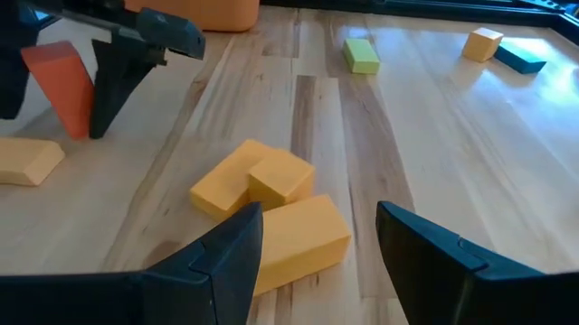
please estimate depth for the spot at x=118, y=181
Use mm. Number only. 198
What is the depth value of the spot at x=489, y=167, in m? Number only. 0.233
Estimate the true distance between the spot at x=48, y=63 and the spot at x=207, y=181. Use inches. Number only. 5.1
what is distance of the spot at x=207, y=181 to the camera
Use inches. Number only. 7.2
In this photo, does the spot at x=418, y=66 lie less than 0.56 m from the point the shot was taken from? Yep
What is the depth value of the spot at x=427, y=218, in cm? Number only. 19.4
